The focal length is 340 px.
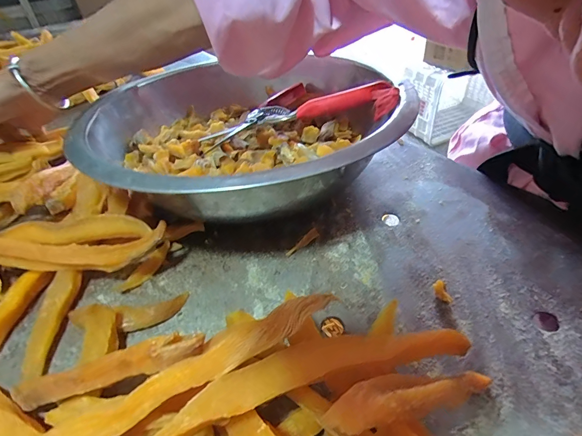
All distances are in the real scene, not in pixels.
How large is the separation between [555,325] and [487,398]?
0.232ft

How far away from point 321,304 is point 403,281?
0.105 meters

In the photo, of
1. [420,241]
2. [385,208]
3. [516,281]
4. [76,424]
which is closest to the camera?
[76,424]

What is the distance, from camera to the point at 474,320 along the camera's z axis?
217 mm

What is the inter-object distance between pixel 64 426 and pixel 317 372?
103mm

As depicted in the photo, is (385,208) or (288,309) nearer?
(288,309)

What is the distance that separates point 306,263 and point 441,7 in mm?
202

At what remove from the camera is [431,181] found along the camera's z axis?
0.323 meters

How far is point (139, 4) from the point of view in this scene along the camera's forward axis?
28.9 cm

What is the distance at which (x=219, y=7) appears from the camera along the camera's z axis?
0.769ft

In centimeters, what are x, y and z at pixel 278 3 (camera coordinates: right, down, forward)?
(-0.9, -15.2, 24.2)

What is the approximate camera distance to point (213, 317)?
0.758ft

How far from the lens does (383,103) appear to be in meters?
0.281

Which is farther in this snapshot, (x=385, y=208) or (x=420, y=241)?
(x=385, y=208)

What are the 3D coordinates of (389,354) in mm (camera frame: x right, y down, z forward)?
(45, 63, 158)

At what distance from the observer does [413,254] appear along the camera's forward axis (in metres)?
0.261

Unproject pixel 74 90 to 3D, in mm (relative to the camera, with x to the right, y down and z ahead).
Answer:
(-223, -131, 351)

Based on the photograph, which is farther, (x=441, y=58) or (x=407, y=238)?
(x=441, y=58)

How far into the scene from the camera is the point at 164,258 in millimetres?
268

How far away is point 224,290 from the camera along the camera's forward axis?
0.810ft

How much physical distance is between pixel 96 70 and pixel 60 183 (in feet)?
0.376

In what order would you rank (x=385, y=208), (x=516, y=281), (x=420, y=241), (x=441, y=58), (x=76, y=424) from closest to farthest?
(x=76, y=424)
(x=516, y=281)
(x=420, y=241)
(x=385, y=208)
(x=441, y=58)

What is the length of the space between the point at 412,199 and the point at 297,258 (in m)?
0.121
